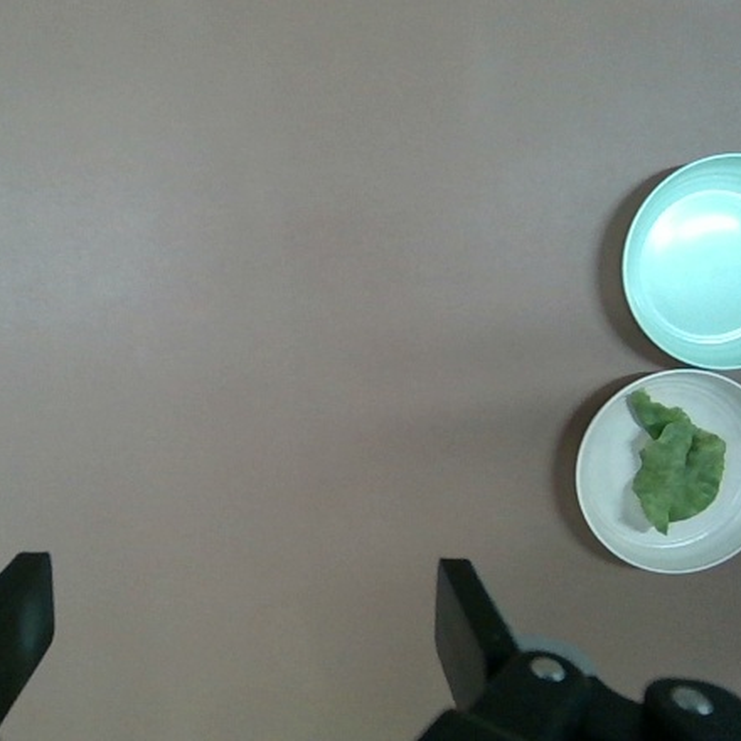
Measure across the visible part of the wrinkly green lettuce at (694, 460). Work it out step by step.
True size ~ 7.4 cm
Opposite edges: (643, 462), (723, 459)
Size in the image = sqrt((723 - 643)**2 + (462 - 459)**2) = 80 px
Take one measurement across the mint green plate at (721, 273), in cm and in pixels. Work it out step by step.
True size ~ 19.8 cm
Opposite edges: (721, 155), (721, 367)
Size in the image = 367 - 155 = 212 px
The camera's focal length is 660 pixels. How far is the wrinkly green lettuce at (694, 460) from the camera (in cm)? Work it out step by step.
Distance = focal length * true size / size in the image = 660 * 7.4 / 80 = 61.0 cm
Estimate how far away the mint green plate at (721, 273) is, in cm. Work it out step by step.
Distance = focal length * true size / size in the image = 660 * 19.8 / 212 = 61.6 cm
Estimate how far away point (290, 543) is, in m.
0.641
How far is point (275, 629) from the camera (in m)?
0.649
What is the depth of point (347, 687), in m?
0.654
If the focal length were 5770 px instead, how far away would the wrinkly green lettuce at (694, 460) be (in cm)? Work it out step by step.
Distance = focal length * true size / size in the image = 5770 * 7.4 / 80 = 533.7 cm
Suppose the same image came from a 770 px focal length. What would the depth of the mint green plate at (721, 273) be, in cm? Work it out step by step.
Distance = focal length * true size / size in the image = 770 * 19.8 / 212 = 71.9 cm
